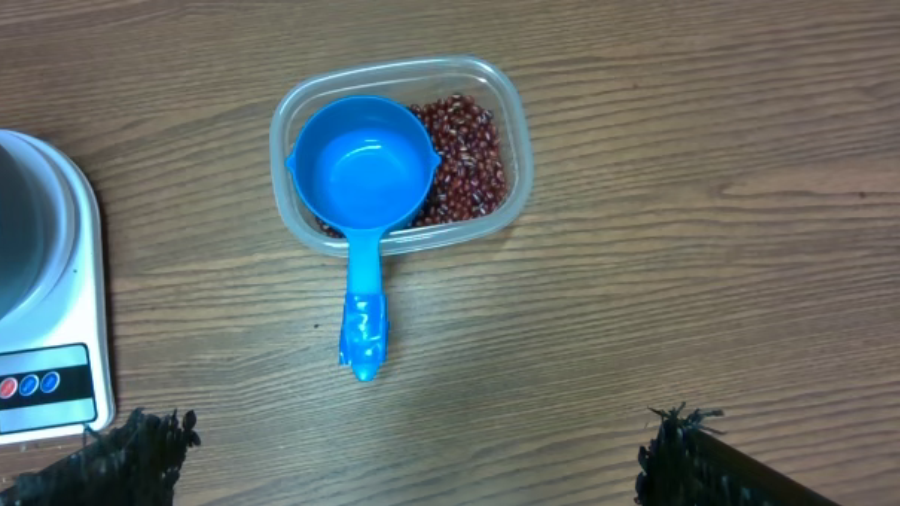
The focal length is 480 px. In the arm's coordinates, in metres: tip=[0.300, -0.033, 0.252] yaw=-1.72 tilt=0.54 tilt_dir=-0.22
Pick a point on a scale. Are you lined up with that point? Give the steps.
Scale: pixel (29, 371)
Where the gripper would land: (407, 352)
Offset right in the image: about -0.260 m
Offset up in the image: about -0.013 m
Image right, in the arm's axes = (cos(yaw), sin(yaw)) = (cos(-1.72), sin(-1.72)) = (-0.149, -0.989)
Image up, in the arm's axes = (-sin(yaw), cos(yaw)) = (0.989, -0.149)
Move = offset right * image right + offset up * image up = -0.260 * (-0.149, -0.989) + (-0.013) * (0.989, -0.149) = (0.026, 0.259) m
Goal = tip + move = (0.300, -0.033) + (0.026, 0.259) = (0.326, 0.226) m
Length of the move = sqrt(0.026^2 + 0.259^2) = 0.260 m
Lined up (within 0.02 m)? 0.260 >= 0.02, so no
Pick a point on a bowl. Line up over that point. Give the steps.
Bowl: pixel (418, 81)
Where the gripper would land: (407, 352)
Offset right in the image: about 0.006 m
Offset up in the image: about 0.178 m
Image right, in the arm's axes = (cos(yaw), sin(yaw)) = (cos(-1.72), sin(-1.72)) = (-0.149, -0.989)
Image up, in the arm's axes = (-sin(yaw), cos(yaw)) = (0.989, -0.149)
Move = offset right * image right + offset up * image up = 0.006 * (-0.149, -0.989) + 0.178 * (0.989, -0.149) = (0.175, -0.032) m
Goal = tip + move = (0.300, -0.033) + (0.175, -0.032) = (0.475, -0.065) m
Length of the move = sqrt(0.175^2 + (-0.032)^2) = 0.178 m
Already lined up (within 0.02 m)? 0.178 >= 0.02, so no
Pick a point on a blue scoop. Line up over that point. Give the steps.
Blue scoop: pixel (362, 162)
Where the gripper would land: (407, 352)
Offset right in the image: about -0.032 m
Offset up in the image: about 0.133 m
Image right, in the arm's axes = (cos(yaw), sin(yaw)) = (cos(-1.72), sin(-1.72)) = (-0.149, -0.989)
Image up, in the arm's axes = (-sin(yaw), cos(yaw)) = (0.989, -0.149)
Move = offset right * image right + offset up * image up = -0.032 * (-0.149, -0.989) + 0.133 * (0.989, -0.149) = (0.136, 0.012) m
Goal = tip + move = (0.300, -0.033) + (0.136, 0.012) = (0.436, -0.021) m
Length of the move = sqrt(0.136^2 + 0.012^2) = 0.137 m
Already lined up (within 0.02 m)? 0.137 >= 0.02, so no
